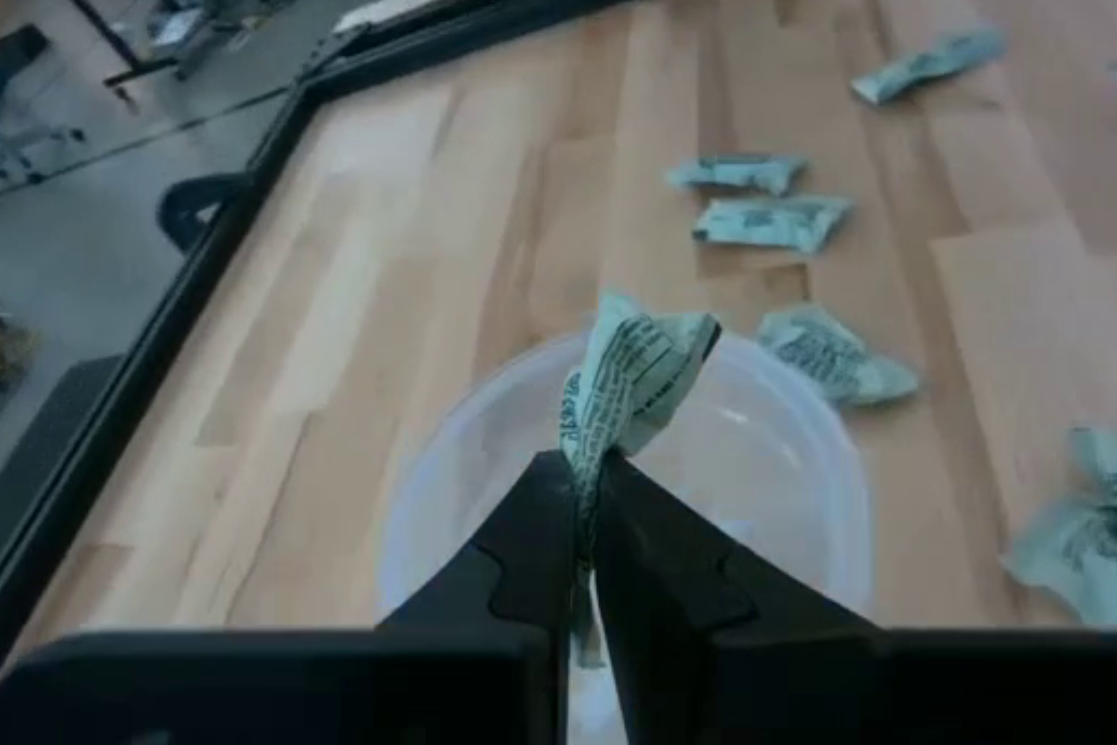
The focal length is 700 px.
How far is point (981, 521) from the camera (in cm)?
19.5
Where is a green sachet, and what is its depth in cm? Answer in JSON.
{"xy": [865, 378], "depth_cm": 23.3}
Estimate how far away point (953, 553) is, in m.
0.193
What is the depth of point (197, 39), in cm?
381.5
